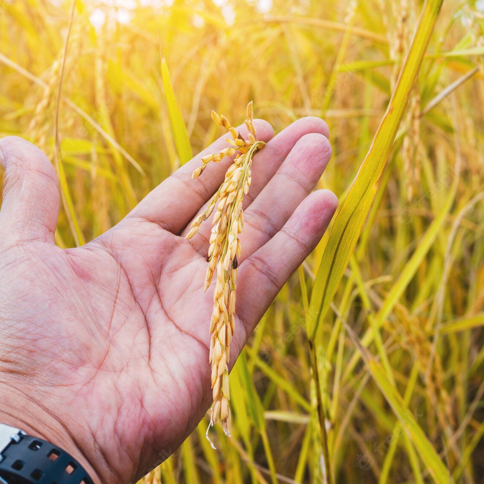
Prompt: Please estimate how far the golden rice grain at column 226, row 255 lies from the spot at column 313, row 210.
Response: 10.0 cm

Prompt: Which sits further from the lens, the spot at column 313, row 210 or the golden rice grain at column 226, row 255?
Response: the spot at column 313, row 210

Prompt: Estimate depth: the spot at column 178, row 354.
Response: 31.0 cm

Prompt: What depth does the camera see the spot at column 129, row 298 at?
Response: 34.0 cm

